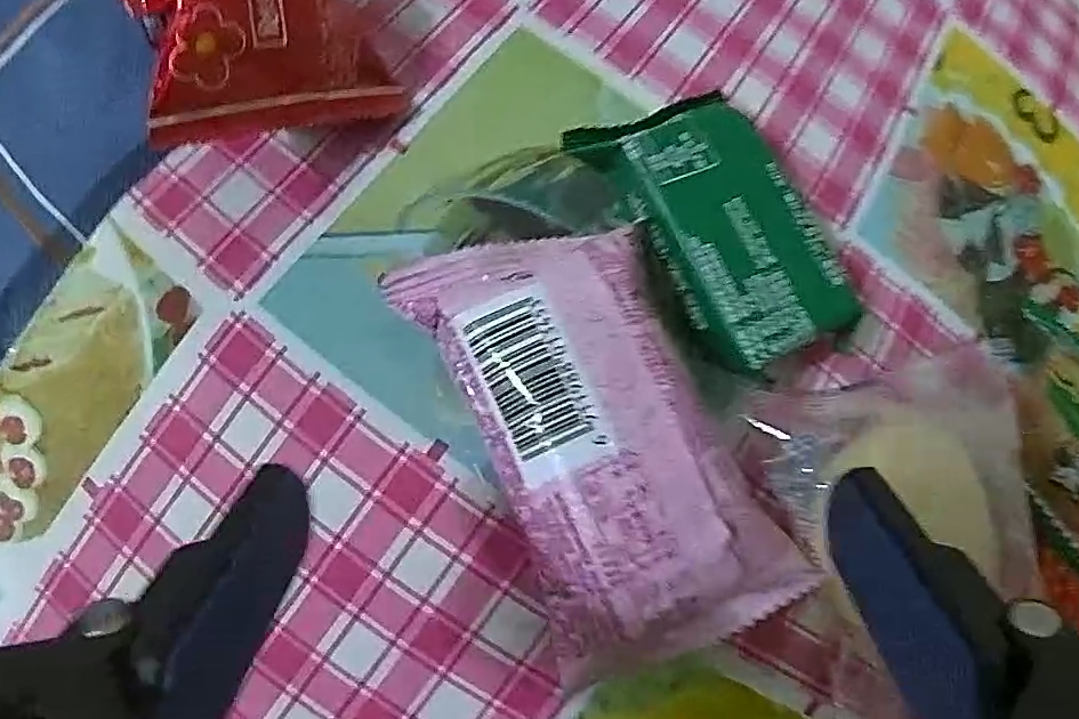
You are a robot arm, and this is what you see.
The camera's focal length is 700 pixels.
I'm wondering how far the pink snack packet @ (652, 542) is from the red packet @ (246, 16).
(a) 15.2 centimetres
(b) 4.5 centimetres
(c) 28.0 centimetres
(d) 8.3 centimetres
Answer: (a)
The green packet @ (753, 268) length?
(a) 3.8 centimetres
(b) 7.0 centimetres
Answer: (b)
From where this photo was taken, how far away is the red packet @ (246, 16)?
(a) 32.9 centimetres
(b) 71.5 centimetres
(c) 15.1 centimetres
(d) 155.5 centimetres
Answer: (c)
